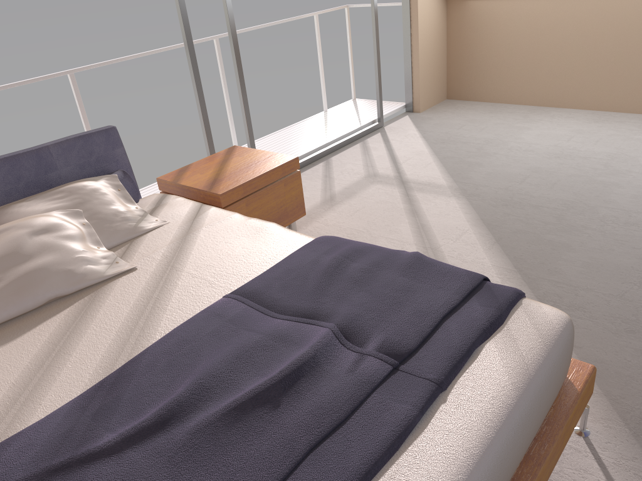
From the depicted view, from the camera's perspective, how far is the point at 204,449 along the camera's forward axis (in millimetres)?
1335

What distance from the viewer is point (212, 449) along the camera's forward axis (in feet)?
4.38

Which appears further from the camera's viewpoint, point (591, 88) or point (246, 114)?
point (591, 88)

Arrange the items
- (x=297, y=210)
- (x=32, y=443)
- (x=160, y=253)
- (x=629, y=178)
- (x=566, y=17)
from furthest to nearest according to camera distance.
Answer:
(x=566, y=17) → (x=629, y=178) → (x=297, y=210) → (x=160, y=253) → (x=32, y=443)

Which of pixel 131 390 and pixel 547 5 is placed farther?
pixel 547 5

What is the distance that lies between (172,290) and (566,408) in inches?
55.2

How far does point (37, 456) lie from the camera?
138 centimetres

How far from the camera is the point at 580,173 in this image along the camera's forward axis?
4.05 meters

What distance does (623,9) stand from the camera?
190 inches

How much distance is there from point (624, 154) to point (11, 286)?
4.21 m

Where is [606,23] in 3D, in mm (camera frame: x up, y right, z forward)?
(1936, 2545, 4956)

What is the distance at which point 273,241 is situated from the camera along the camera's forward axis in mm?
2347

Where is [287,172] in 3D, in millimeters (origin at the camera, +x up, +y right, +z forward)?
(398, -196, 3257)

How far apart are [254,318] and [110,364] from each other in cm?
46

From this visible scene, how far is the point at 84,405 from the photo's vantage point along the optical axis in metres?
1.55

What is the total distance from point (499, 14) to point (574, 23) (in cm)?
72

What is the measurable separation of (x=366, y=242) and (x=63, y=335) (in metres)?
1.98

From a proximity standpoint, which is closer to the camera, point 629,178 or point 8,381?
point 8,381

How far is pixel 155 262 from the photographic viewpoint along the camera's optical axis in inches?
90.3

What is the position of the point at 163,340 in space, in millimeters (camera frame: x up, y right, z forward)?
(-322, -505, 1789)

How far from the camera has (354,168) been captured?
15.2 feet

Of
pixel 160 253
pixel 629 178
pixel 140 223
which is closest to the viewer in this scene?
pixel 160 253

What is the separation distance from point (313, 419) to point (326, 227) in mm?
2380
